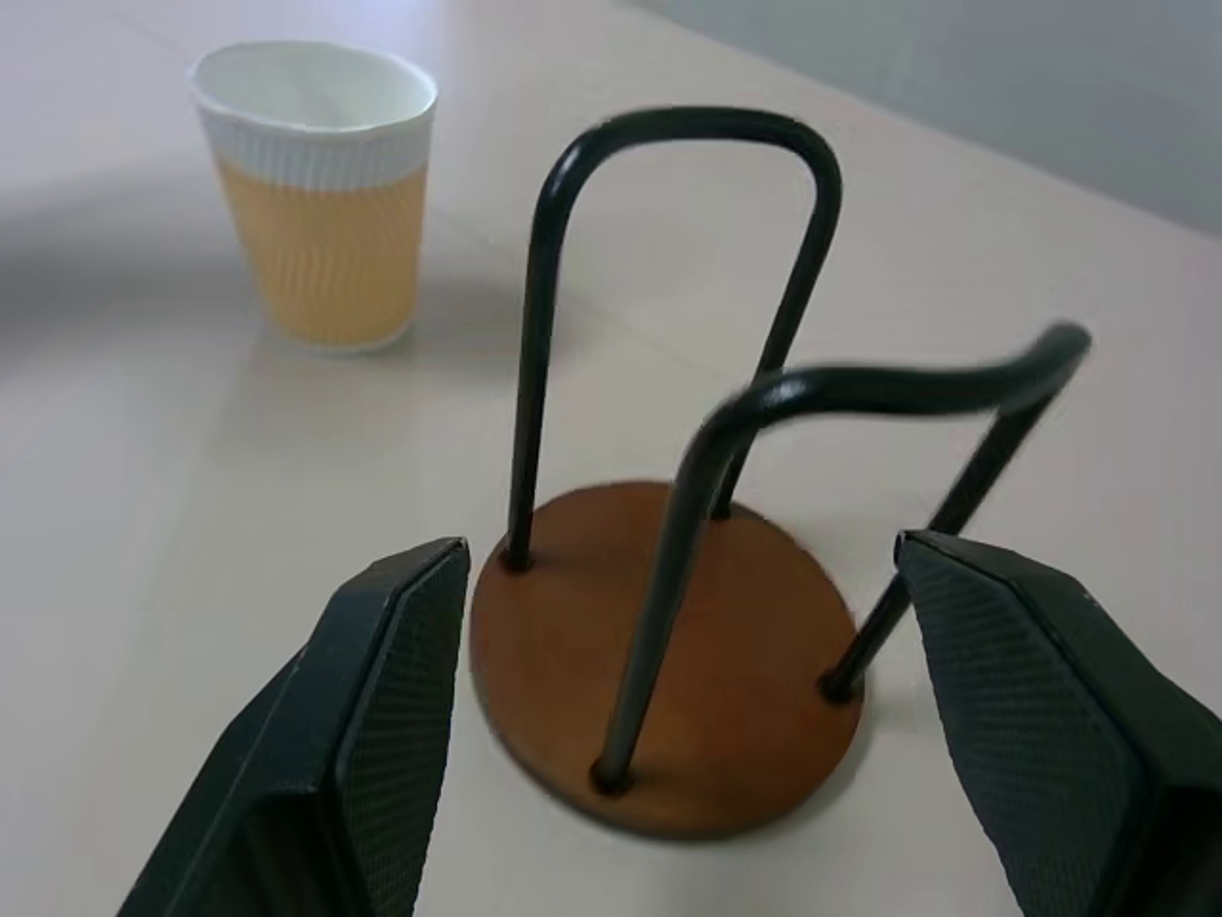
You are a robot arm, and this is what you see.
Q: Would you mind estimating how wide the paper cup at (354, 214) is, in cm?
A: 6.2 centimeters
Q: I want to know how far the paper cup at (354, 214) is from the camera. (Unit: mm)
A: 240 millimeters
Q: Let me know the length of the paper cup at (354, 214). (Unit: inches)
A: 4.0 inches
